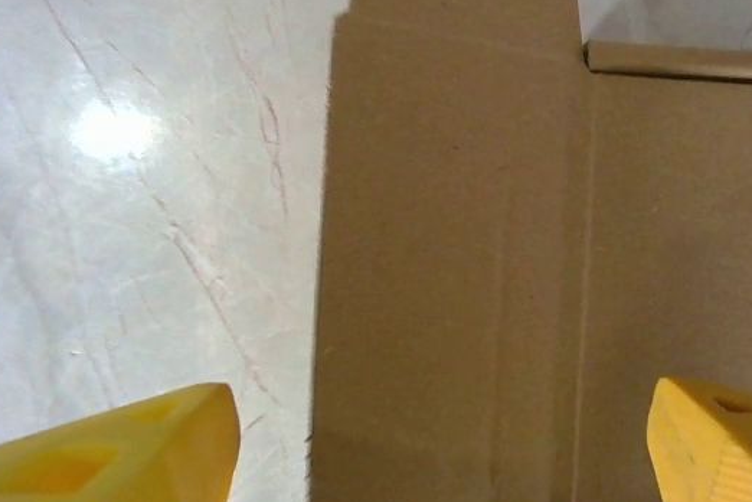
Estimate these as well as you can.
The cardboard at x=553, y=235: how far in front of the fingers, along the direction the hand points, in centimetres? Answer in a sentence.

Depth-wise, along the approach, the cardboard at x=553, y=235 lies in front of the fingers by 2.0 cm.

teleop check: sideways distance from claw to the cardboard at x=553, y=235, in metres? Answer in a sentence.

The sideways correction needed to align the end effector with the cardboard at x=553, y=235 is 0.020 m to the right.

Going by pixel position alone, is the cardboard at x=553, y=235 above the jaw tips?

Yes.

